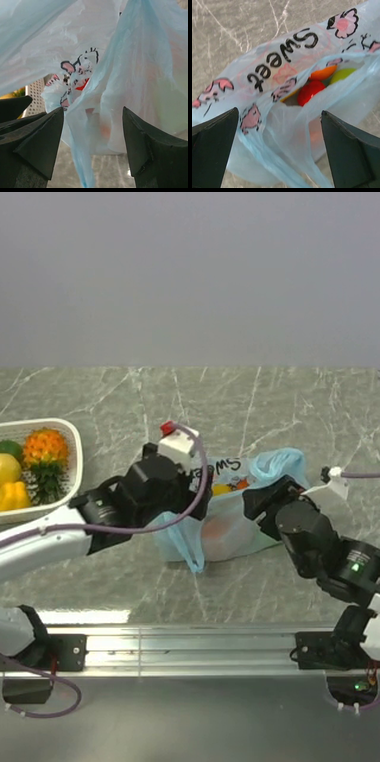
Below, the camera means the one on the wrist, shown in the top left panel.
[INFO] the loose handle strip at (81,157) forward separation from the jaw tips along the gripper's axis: 0.7 centimeters
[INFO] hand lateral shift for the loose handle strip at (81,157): left: 2.5 centimeters
